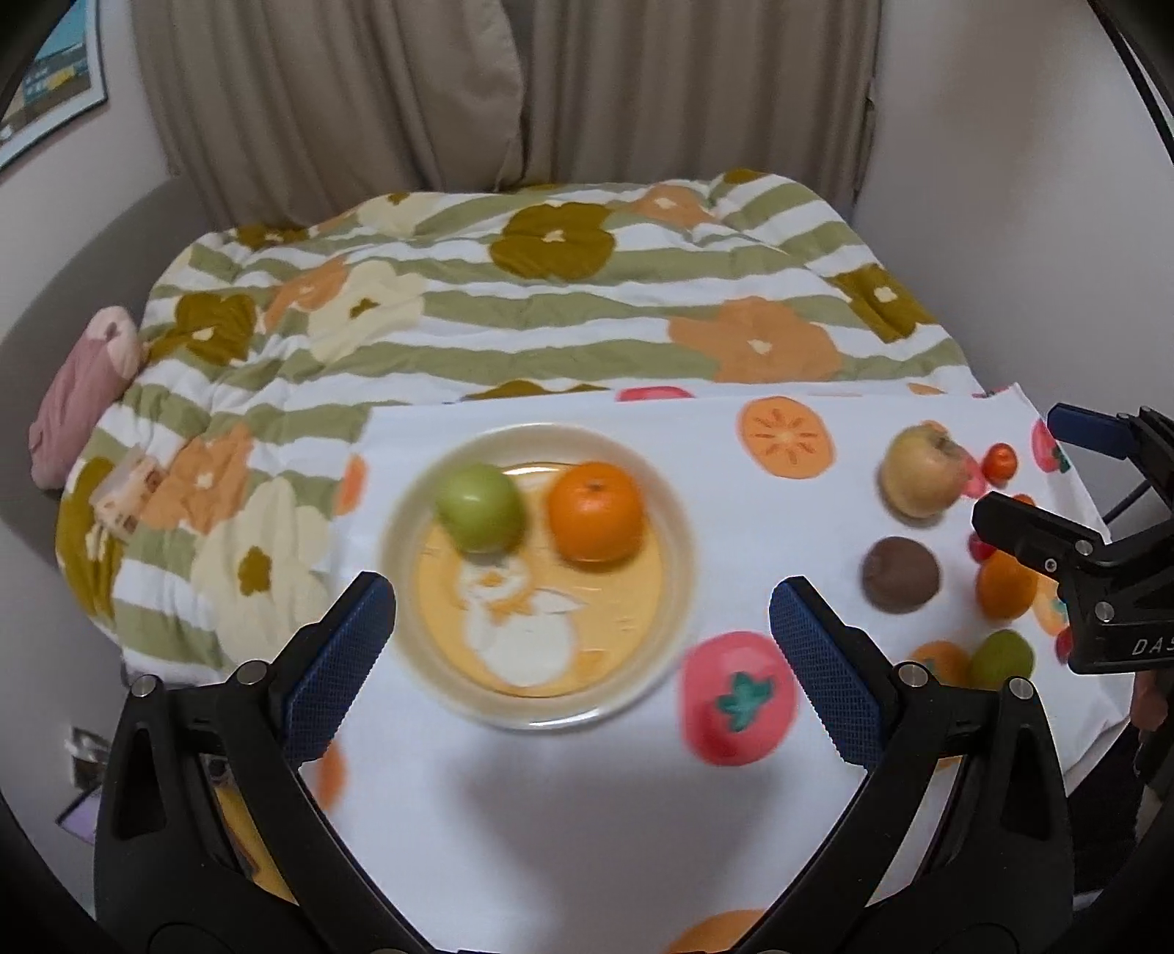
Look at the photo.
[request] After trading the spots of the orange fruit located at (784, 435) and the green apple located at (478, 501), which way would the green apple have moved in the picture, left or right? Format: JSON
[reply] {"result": "right"}
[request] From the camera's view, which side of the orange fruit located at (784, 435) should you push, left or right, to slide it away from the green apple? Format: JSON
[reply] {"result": "left"}
